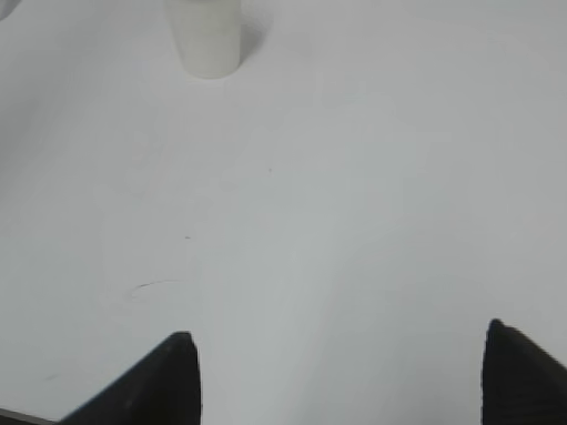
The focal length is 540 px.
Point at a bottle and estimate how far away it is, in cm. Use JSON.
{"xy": [205, 24], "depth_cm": 44.6}
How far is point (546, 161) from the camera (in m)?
0.485
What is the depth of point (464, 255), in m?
0.413
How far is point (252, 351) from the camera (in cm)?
34.9
